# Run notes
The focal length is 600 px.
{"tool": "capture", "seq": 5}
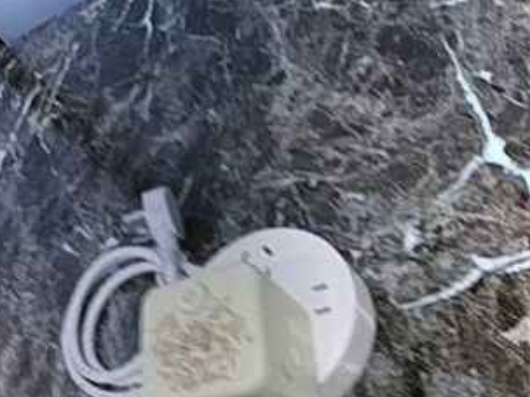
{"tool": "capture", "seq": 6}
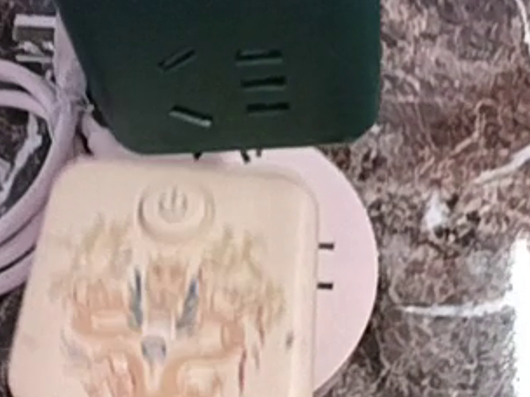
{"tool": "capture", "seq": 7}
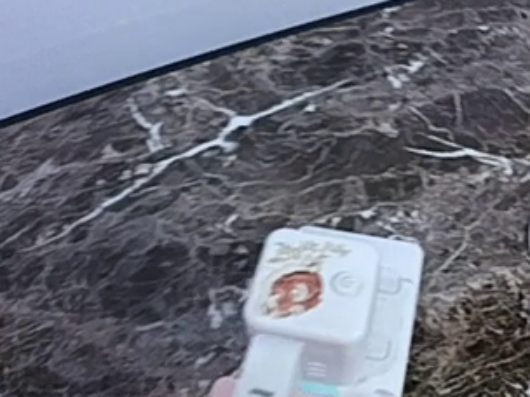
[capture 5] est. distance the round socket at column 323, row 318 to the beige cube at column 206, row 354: 71 millimetres.
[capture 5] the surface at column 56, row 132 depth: 544 millimetres.
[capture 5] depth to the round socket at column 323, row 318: 276 millimetres.
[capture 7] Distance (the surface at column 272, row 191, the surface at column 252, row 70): 135 millimetres.
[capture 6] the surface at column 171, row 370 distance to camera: 104 millimetres.
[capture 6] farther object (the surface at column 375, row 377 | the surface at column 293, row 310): The surface at column 375, row 377.
